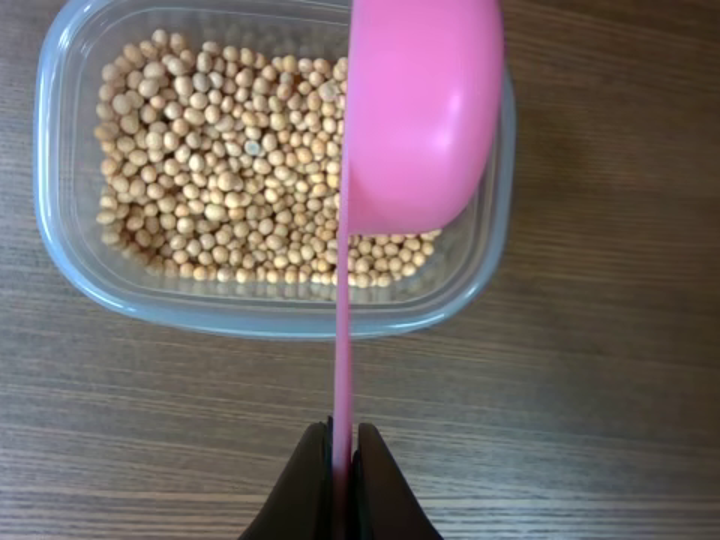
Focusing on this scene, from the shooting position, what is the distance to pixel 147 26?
6.32 inches

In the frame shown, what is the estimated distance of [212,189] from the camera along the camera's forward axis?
18.8cm

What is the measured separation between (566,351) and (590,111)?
0.126m

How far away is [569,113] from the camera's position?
25.3 centimetres

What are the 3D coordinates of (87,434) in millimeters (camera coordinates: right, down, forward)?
(-132, 80, 230)

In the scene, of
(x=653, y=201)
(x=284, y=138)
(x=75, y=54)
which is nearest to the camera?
(x=75, y=54)

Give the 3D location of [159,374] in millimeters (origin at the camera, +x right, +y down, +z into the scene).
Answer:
(-97, 51, 233)

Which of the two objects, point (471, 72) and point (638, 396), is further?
point (638, 396)

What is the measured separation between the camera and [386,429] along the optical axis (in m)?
0.252

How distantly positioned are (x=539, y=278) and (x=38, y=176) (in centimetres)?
22.6

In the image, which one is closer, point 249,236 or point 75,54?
point 75,54

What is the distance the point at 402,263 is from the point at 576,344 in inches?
4.75

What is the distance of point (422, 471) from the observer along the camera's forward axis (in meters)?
0.257

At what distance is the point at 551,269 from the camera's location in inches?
10.16

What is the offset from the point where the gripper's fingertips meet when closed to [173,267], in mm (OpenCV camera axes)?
(-66, -36, 85)

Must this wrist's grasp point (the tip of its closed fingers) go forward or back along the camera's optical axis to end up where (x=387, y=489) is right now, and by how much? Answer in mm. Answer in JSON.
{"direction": "back", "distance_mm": 28}

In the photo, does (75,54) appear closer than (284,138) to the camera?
Yes

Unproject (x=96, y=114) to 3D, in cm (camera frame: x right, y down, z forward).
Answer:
(-9.0, -5.3, 16.2)

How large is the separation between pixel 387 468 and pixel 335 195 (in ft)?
0.478

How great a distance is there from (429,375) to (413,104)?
0.175 m

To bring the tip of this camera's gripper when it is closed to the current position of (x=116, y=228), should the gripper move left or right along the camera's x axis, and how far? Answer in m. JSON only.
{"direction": "left", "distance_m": 0.083}

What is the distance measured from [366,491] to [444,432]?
203 millimetres

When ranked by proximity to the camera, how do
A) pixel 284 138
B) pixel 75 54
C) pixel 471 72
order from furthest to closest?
pixel 284 138, pixel 75 54, pixel 471 72

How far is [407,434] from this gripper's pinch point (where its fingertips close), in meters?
0.169

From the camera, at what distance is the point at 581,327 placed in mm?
264

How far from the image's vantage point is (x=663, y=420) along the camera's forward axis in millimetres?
276

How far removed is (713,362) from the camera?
27.8 centimetres
